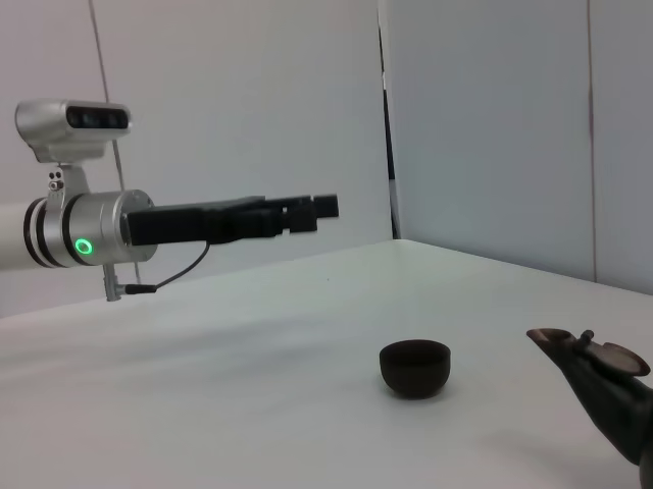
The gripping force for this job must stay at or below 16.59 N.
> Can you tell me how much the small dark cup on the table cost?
I can't tell its price from a photo.
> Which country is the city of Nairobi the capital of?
Kenya
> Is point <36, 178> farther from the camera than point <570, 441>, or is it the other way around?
point <36, 178>
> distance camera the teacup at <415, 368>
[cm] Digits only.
42.7
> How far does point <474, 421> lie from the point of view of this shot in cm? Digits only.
40.5
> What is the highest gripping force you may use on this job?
You may use up to 16.59 N.
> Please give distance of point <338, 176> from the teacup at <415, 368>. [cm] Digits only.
53.2
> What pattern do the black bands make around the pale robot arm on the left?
Stripes
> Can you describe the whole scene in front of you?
A small dark bowl-shaped cup sits on a white surface with pale panels behind it. A robot arm with a black gripper and a silver camera unit reaches in from the left. At the lower right is a dark object with brownish, flat oval tips.
